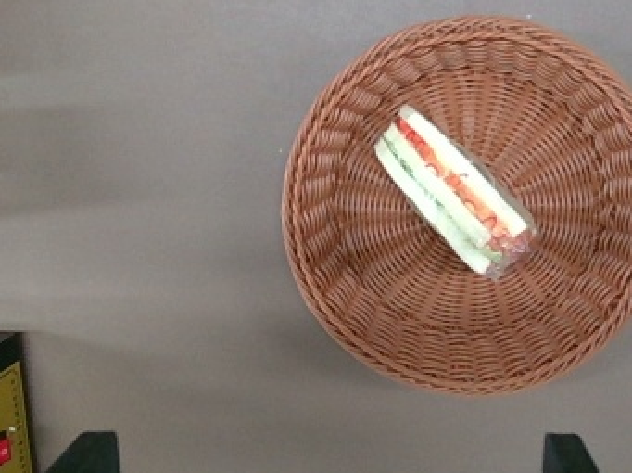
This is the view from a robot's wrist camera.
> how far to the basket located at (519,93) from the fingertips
44.8 cm.
